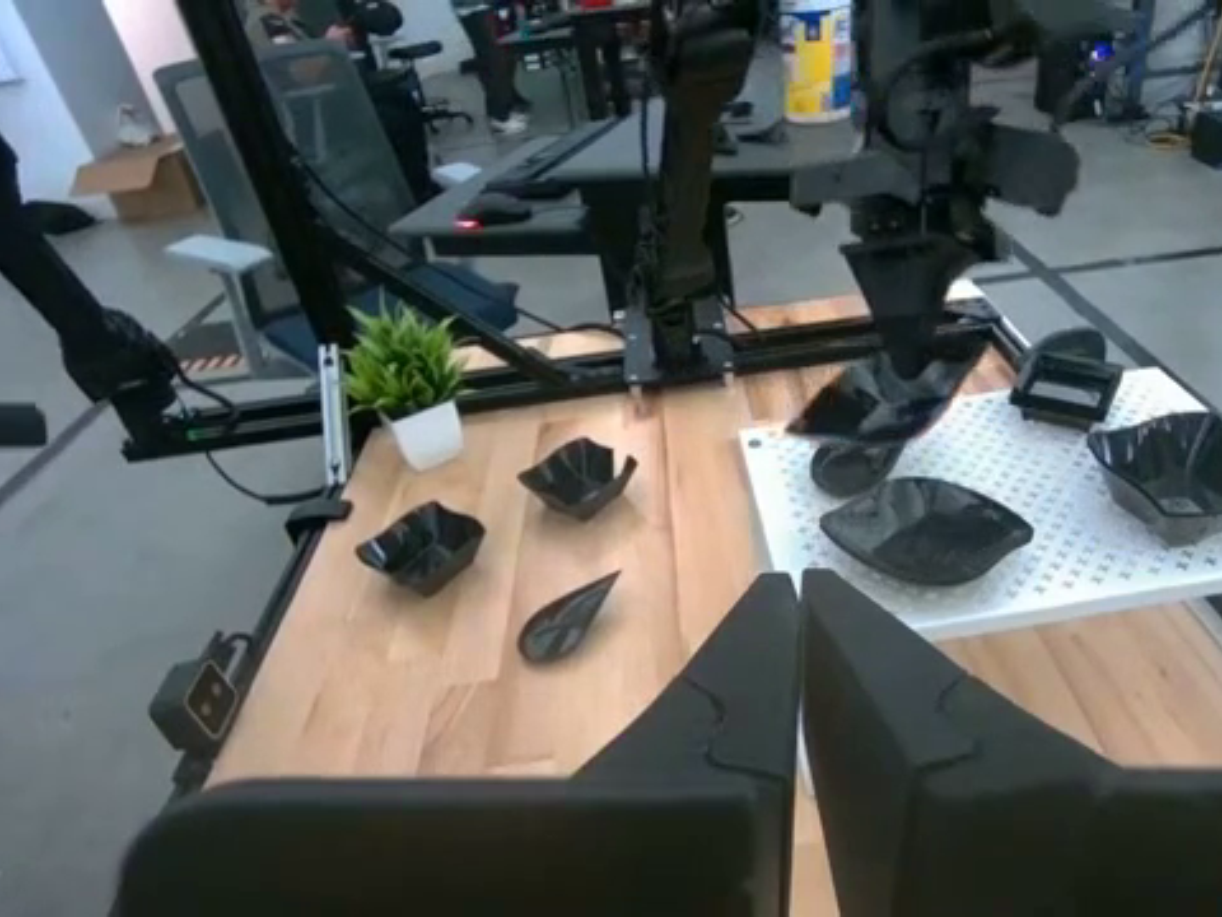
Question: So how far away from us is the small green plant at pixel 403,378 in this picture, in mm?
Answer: Seen from the camera, the small green plant at pixel 403,378 lies at a depth of 788 mm.

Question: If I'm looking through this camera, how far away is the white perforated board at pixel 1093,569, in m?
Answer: Measured from the camera, the white perforated board at pixel 1093,569 is 0.446 m away.

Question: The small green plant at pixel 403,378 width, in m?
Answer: The estimated width of the small green plant at pixel 403,378 is 0.106 m.

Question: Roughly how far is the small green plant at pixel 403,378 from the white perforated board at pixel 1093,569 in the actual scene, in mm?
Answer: The segment joining the small green plant at pixel 403,378 and the white perforated board at pixel 1093,569 has a length of 624 mm.

